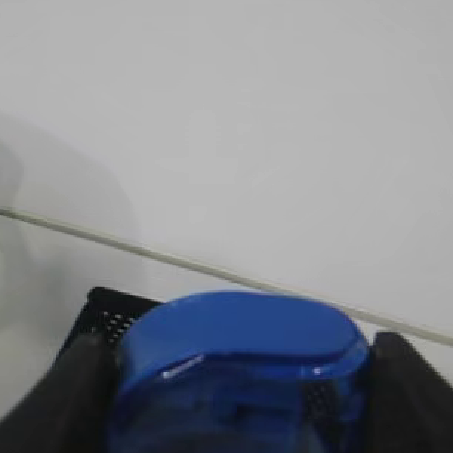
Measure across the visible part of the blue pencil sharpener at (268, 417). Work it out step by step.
Actual span ≈ 3.7 cm
Endpoints: (117, 395), (359, 431)
Span in pixels = √((359 - 117)² + (431 - 395)²) = 245 px
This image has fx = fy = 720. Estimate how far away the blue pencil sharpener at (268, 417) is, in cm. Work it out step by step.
Depth = focal length · actual span / span in pixels = 720 · 3.7 / 245 = 10.9 cm
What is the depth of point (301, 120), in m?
0.352
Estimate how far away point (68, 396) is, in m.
0.095
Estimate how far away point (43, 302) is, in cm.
28.5
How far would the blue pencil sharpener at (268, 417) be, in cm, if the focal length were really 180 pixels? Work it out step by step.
Depth = focal length · actual span / span in pixels = 180 · 3.7 / 245 = 2.7 cm
